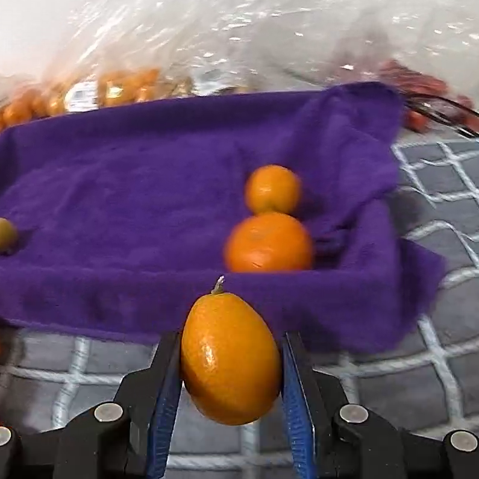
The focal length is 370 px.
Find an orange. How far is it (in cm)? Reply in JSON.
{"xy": [266, 242], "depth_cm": 16.3}
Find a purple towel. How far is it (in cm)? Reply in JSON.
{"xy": [125, 204], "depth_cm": 25.0}
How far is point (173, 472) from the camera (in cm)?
12.4
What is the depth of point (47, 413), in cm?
14.5
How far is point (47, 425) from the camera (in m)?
0.140
